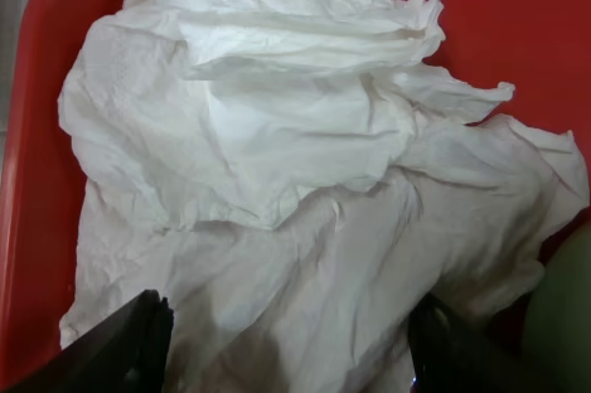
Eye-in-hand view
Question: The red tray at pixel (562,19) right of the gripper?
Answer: Yes

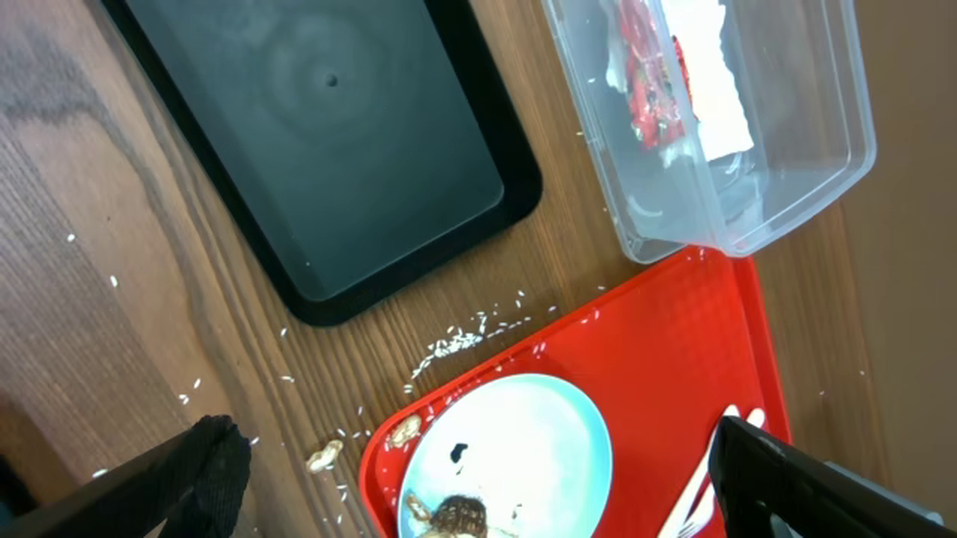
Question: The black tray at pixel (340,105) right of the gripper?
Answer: No

